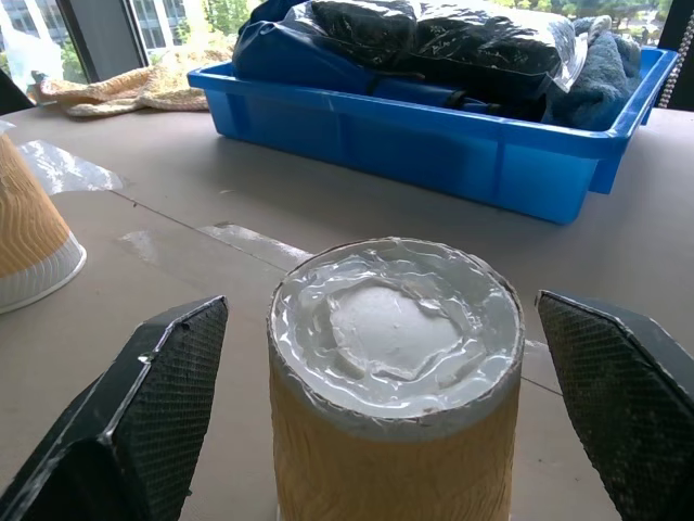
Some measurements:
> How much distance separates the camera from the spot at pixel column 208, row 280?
Around 23.3 cm.
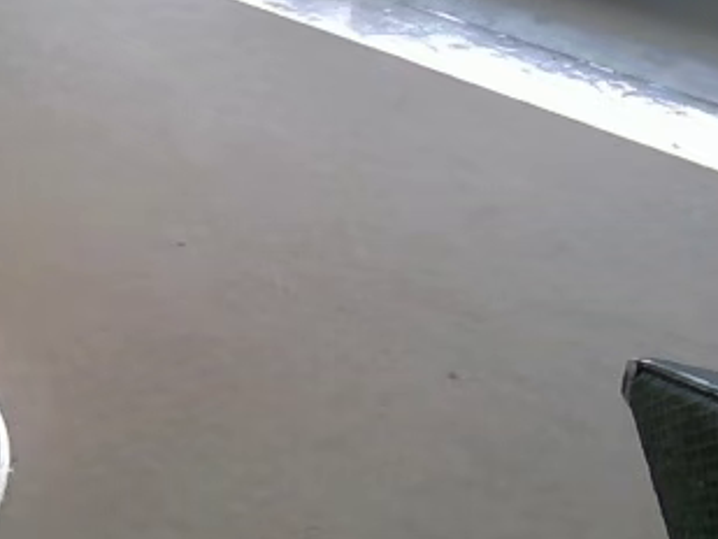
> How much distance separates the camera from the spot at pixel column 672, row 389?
Around 9.6 cm.
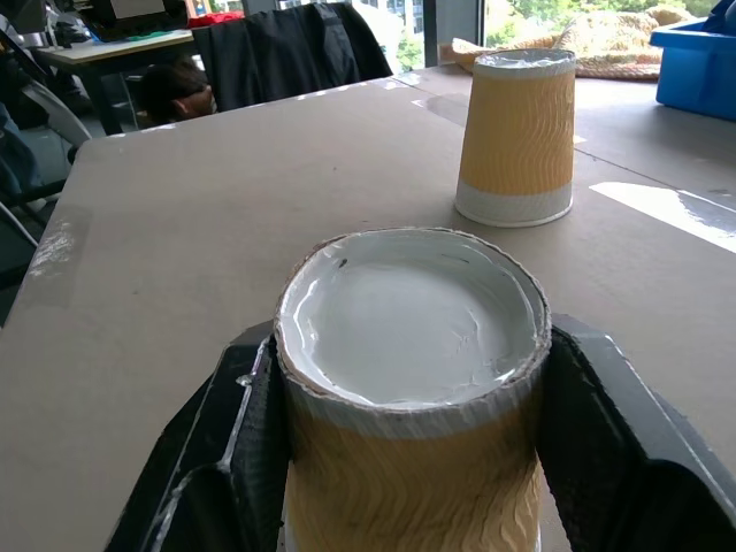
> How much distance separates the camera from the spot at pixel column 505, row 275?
Around 9.2 cm.
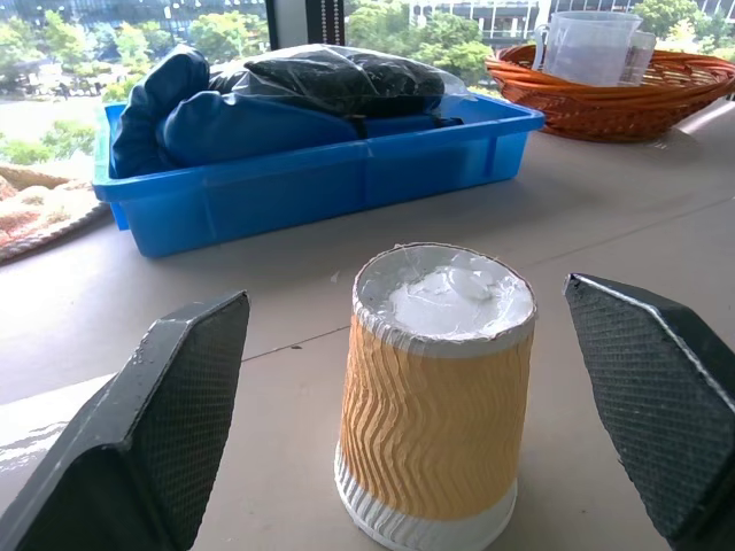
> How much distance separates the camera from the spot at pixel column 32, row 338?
Around 22.8 cm.
